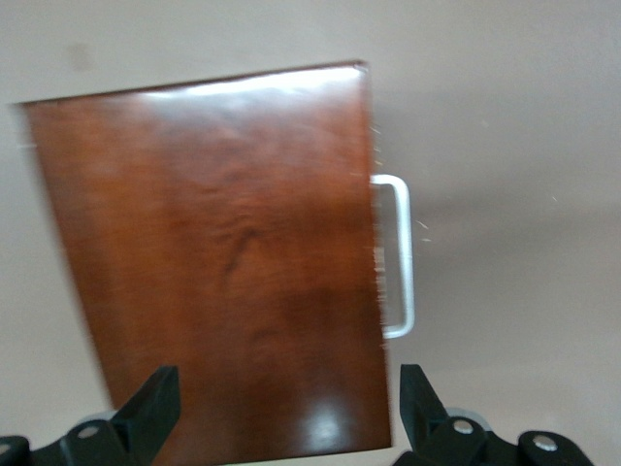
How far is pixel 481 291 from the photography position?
54.0cm

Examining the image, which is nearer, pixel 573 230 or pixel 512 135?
pixel 512 135

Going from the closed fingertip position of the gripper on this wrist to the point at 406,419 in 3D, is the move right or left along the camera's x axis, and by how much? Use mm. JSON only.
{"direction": "right", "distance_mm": 44}

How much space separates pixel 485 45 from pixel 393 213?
0.232 m

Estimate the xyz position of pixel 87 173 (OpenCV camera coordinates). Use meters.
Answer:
(-0.173, -0.049, 0.287)

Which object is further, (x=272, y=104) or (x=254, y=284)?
(x=254, y=284)

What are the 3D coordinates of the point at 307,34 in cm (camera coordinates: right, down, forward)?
(-0.8, -24.5, 45.1)

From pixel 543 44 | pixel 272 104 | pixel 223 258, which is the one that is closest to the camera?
pixel 272 104

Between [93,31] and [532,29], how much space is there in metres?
0.528

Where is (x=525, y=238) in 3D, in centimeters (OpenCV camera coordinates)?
(29.4, 0.2, 51.9)

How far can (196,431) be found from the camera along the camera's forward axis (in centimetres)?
35.3

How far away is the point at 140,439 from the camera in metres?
0.119

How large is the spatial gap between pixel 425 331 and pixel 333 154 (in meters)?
0.372

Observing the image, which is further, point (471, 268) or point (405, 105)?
point (471, 268)

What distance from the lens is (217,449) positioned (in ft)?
1.180

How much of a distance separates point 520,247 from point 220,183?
433 mm

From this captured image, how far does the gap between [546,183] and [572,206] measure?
51mm

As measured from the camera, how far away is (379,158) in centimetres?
48.9

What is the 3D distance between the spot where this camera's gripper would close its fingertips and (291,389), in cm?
19.3

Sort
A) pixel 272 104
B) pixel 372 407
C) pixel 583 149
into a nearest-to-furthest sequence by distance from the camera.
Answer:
pixel 272 104 → pixel 372 407 → pixel 583 149

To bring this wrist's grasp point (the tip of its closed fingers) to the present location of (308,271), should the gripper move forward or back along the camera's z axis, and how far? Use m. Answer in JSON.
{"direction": "forward", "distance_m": 0.145}

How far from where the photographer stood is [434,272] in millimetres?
532

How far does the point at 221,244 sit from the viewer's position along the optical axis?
30.2cm

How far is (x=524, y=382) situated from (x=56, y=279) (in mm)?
718

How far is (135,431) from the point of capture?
116 mm

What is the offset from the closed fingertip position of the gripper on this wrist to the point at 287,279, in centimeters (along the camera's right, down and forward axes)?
(-1.1, -2.8, 14.6)

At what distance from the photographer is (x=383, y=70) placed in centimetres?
46.1
